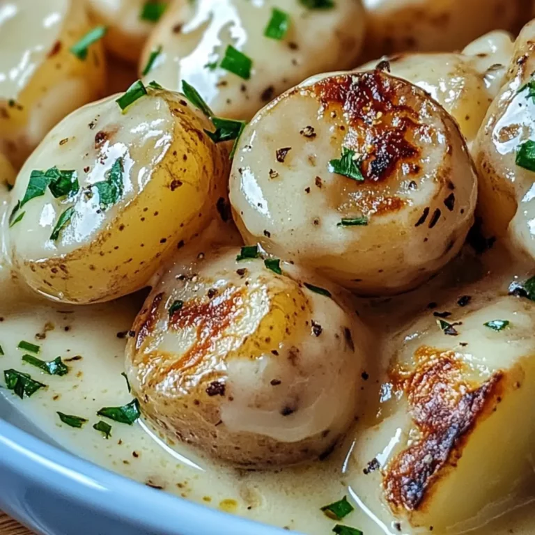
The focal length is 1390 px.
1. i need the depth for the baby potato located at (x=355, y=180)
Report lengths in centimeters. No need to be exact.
About 20 cm from the camera.
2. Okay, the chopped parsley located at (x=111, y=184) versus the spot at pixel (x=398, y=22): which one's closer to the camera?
The chopped parsley located at (x=111, y=184), it seems.
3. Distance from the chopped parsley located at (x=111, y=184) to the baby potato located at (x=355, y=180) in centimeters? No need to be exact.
Estimated: 4 cm.
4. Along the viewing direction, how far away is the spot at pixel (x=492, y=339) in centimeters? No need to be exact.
20 cm from the camera.
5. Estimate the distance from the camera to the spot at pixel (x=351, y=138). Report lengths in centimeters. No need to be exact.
It's 21 cm away.
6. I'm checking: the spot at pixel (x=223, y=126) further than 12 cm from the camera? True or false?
True.
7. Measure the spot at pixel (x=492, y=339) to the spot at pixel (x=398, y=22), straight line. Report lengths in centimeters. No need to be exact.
Roughly 9 cm.
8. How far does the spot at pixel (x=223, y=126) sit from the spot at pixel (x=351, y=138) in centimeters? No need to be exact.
That's roughly 3 cm.
